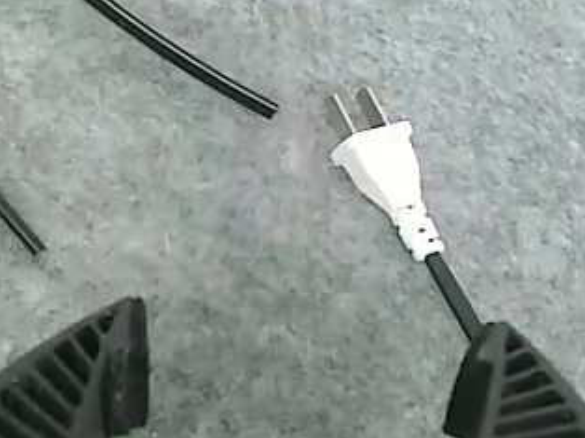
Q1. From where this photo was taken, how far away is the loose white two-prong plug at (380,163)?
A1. I'd say 9.3 inches.

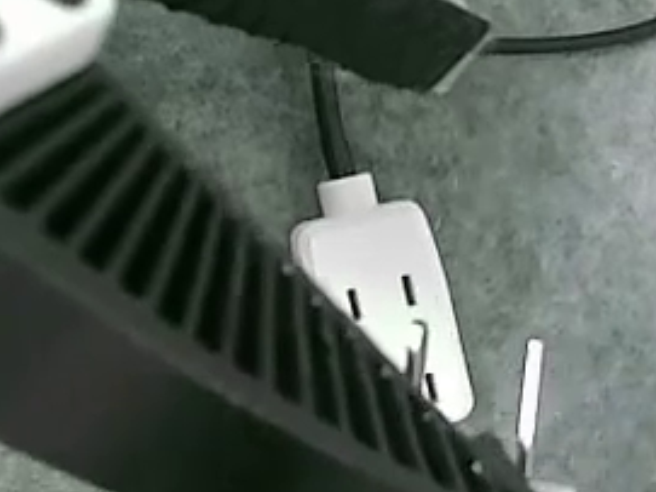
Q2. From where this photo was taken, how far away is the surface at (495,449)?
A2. I'd say 3.9 inches.

